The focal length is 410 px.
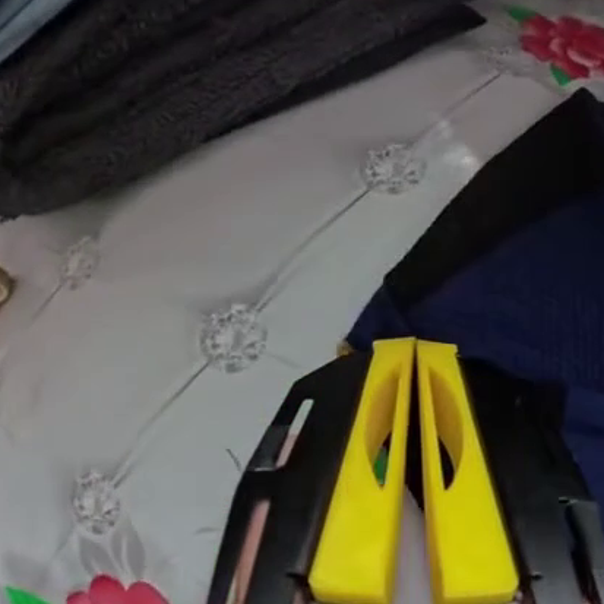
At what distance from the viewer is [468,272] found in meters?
0.159

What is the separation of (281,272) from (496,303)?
9.4cm

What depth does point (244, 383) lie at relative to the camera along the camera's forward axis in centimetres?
17.4

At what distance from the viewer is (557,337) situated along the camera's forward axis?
14.3cm

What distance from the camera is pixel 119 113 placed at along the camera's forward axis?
0.196 metres

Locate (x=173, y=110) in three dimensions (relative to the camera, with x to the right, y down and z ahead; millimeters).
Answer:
(-70, -97, 201)

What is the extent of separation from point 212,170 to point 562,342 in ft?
0.615

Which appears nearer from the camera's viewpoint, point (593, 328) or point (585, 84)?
point (593, 328)

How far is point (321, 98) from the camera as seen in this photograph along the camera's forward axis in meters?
0.214

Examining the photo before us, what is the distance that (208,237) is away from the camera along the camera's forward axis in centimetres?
20.1

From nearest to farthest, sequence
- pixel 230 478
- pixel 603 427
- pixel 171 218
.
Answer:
1. pixel 603 427
2. pixel 230 478
3. pixel 171 218

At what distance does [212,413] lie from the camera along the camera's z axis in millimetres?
174

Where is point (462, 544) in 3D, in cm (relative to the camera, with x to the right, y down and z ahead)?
(2.6, 4.2, 5.9)

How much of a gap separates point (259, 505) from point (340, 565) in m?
0.020

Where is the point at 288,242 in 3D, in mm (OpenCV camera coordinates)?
(-6, -27, 189)

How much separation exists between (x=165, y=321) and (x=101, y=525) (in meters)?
0.103

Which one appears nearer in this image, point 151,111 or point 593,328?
point 593,328

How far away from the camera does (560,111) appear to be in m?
0.169

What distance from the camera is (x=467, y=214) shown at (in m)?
0.166

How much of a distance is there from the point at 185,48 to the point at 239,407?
174 millimetres

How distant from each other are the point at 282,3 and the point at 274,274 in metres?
0.139

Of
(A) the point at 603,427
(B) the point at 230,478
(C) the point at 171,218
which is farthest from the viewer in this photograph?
(C) the point at 171,218

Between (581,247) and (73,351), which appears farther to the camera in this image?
(73,351)
